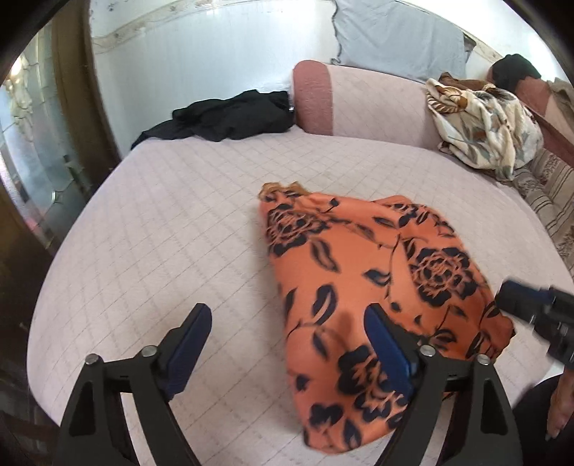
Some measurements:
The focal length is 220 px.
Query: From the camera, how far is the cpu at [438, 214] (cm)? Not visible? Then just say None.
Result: None
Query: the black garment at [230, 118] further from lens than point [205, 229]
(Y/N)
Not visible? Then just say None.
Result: Y
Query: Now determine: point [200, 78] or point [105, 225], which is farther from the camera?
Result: point [200, 78]
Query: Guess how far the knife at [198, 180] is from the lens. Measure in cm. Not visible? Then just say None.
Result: None
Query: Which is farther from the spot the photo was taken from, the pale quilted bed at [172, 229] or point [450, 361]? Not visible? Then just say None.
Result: the pale quilted bed at [172, 229]
